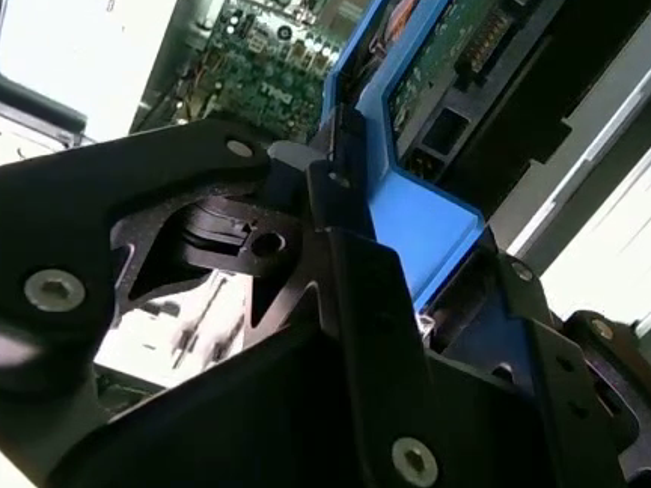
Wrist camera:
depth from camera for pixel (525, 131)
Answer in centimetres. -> Roughly 12.6 cm.
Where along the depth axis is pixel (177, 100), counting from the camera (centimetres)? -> Roughly 46.3 cm.
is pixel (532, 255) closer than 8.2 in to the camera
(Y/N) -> N.
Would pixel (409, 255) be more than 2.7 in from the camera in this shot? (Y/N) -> Y.
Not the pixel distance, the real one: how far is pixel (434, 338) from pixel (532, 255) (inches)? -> Roughly 9.7 in.
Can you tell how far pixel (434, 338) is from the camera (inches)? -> Roughly 5.2 in.
